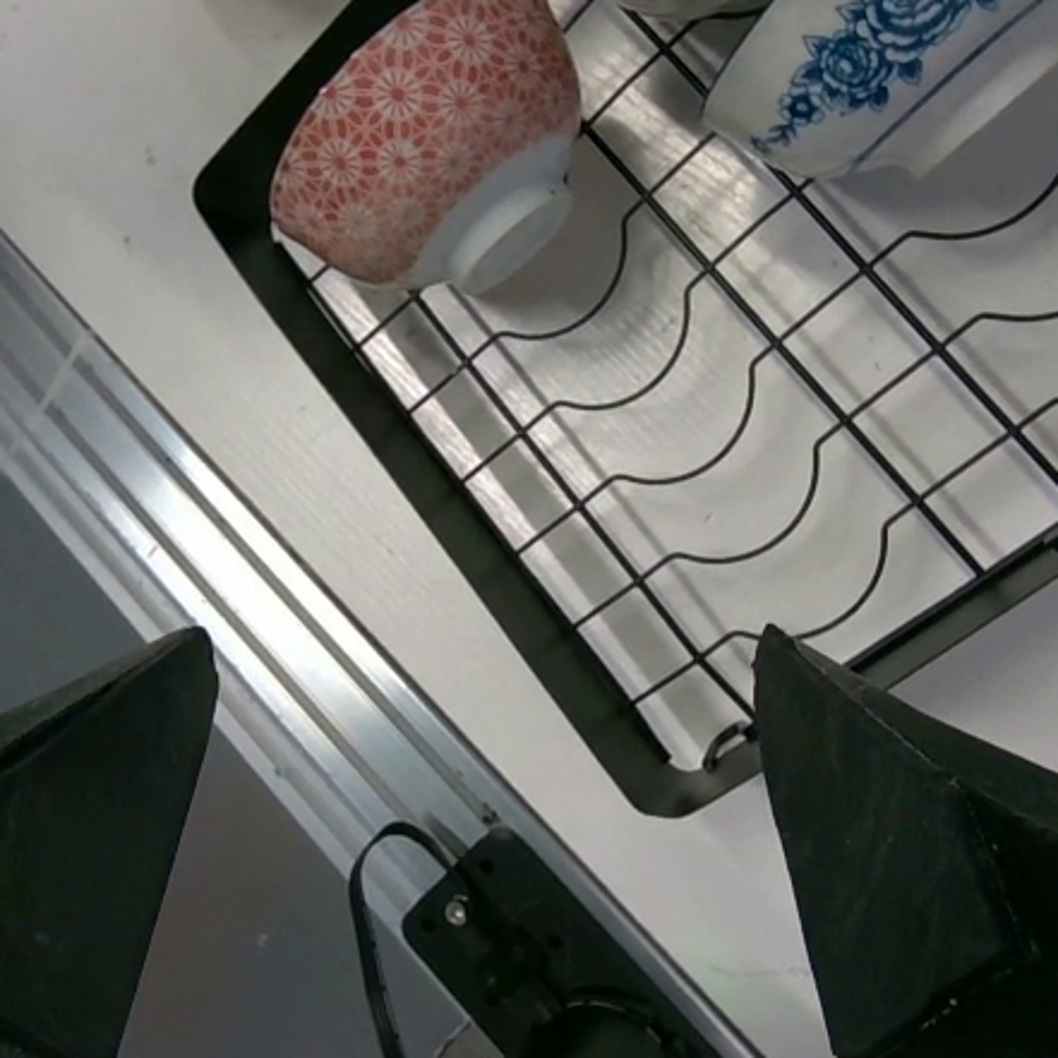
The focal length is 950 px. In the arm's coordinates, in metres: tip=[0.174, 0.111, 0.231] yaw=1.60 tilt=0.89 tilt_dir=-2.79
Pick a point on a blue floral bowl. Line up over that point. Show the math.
Blue floral bowl: at (874, 65)
Spot straight below the gripper: (717, 562)
Gap right in the image ≈ 0.055 m
Gap up in the image ≈ 0.131 m
Image right, in the arm's axes = (cos(yaw), sin(yaw)) = (cos(1.60), sin(1.60)) = (-0.029, 1.000)
Image up, in the arm's axes = (-sin(yaw), cos(yaw)) = (-1.000, -0.029)
Move = gap right × image right + gap up × image up = 0.055 × (-0.029, 1.000) + 0.131 × (-1.000, -0.029) = (-0.133, 0.051) m
Target = tip + move = (0.174, 0.111) + (-0.133, 0.051) = (0.041, 0.162) m
Length of the move = √((-0.133)² + 0.051²) = 0.142 m
Lined up to begin with (within 0.02 m)? 0.142 ≥ 0.02, so no
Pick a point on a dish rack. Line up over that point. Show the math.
Dish rack: at (855, 409)
Spot straight below the gripper: (717, 562)
Gap right in the image ≈ 0.047 m
Gap up in the image ≈ 0.054 m
Image right, in the arm's axes = (cos(yaw), sin(yaw)) = (cos(1.60), sin(1.60)) = (-0.029, 1.000)
Image up, in the arm's axes = (-sin(yaw), cos(yaw)) = (-1.000, -0.029)
Move = gap right × image right + gap up × image up = 0.047 × (-0.029, 1.000) + 0.054 × (-1.000, -0.029) = (-0.055, 0.045) m
Target = tip + move = (0.174, 0.111) + (-0.055, 0.045) = (0.119, 0.156) m
Length of the move = √((-0.055)² + 0.045²) = 0.071 m
Lined up to begin with (within 0.02 m)? 0.071 ≥ 0.02, so no
